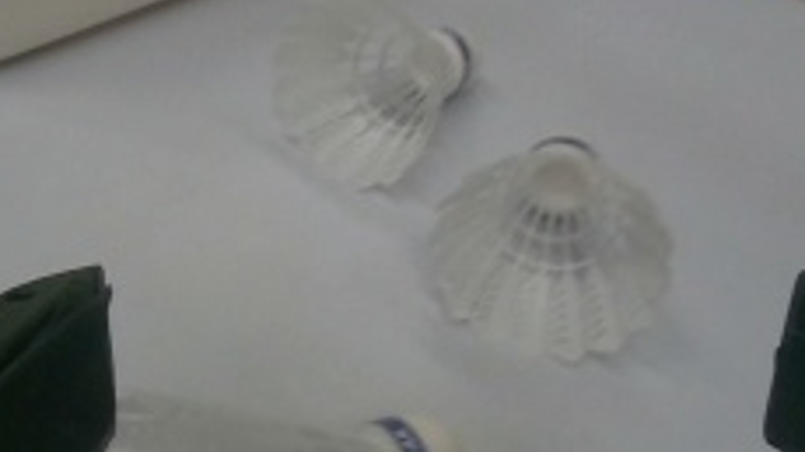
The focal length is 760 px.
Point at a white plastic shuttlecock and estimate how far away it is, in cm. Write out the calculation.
Position in the image: (372, 71)
Edge pixels: (284, 38), (433, 130)
Size in the image = √((433 - 284)² + (130 - 38)²) = 175 px
Physical size ≈ 6.0 cm
Depth = focal length × physical size / size in the image = 760 × 6.0 / 175 = 26.1 cm
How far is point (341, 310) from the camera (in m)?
0.23
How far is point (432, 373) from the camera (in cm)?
21.6
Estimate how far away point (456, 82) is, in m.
0.28
